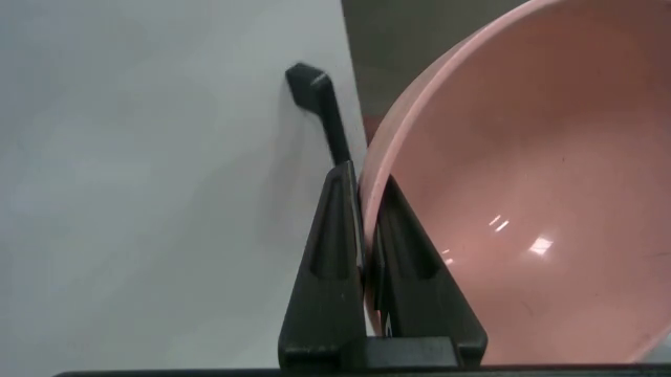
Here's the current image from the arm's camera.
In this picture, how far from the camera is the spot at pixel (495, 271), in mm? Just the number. 157
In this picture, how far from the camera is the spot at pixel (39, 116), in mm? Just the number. 98
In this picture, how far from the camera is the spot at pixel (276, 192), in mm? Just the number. 184
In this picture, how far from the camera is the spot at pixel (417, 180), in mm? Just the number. 139
